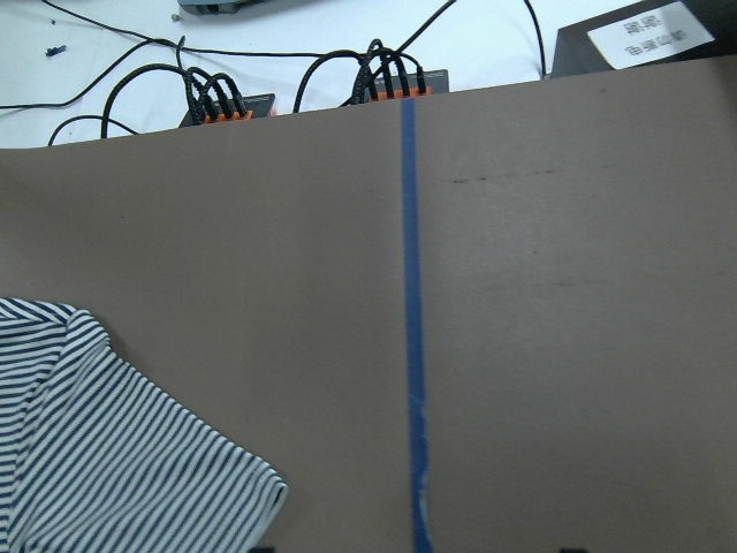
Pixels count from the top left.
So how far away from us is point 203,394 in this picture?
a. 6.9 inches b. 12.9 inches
b.
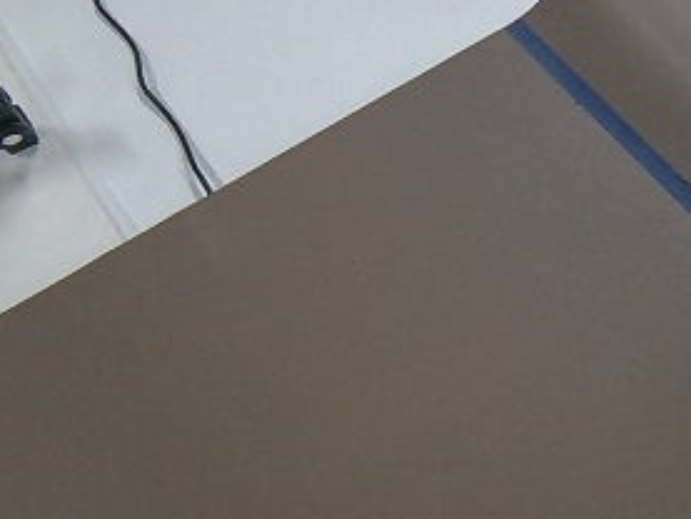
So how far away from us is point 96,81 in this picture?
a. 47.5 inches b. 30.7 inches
b.
